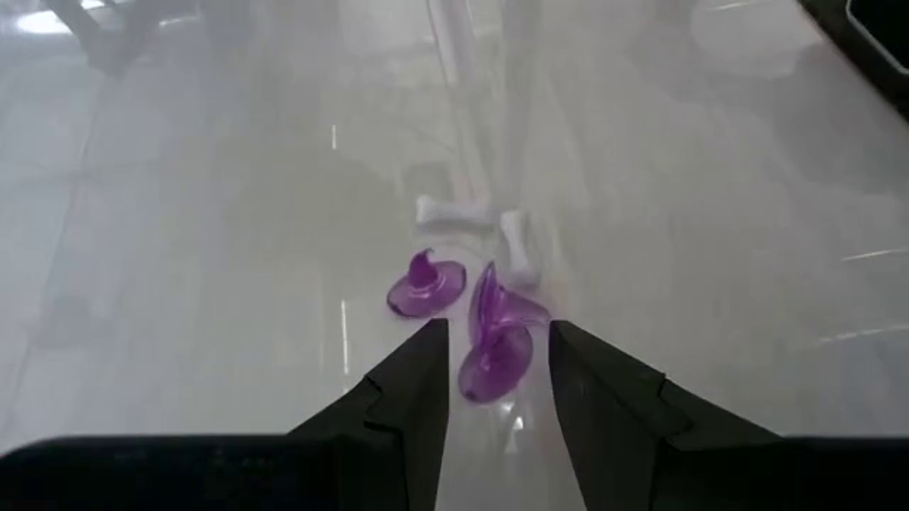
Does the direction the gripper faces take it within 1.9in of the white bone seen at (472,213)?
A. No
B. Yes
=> B
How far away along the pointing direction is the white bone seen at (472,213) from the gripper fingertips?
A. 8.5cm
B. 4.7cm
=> B
